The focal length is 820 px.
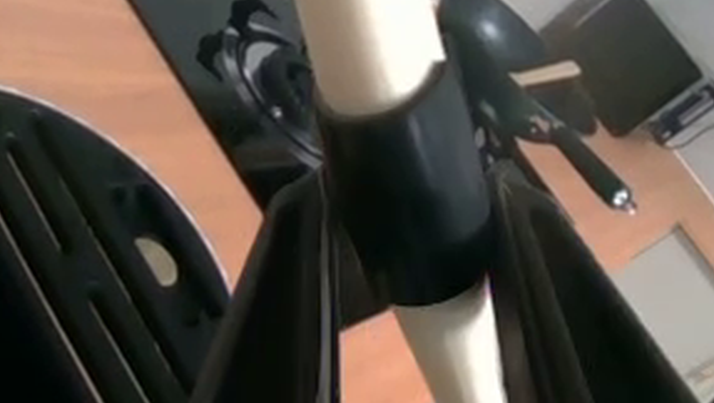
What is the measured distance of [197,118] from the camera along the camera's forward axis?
0.70 metres

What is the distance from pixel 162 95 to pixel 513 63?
51.5 centimetres

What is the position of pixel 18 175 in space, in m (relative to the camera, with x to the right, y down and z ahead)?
(-0.091, -0.007, 0.217)

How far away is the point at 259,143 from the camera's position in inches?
29.12

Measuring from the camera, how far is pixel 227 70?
0.77 m

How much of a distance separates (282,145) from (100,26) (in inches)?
7.57

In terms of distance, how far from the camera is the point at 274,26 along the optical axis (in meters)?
0.82

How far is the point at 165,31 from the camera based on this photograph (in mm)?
737

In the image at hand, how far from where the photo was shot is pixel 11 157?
0.22 m

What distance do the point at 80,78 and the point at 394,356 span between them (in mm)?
331

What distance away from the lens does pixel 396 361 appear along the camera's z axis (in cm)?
67.3

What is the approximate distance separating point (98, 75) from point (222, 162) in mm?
119

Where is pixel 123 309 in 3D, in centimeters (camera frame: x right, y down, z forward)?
(-6.2, 2.9, 21.4)

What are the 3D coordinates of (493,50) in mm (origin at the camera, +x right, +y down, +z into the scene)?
(166, -183, 1002)

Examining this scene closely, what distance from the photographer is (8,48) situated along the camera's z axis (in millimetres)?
572

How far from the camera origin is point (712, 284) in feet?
5.24
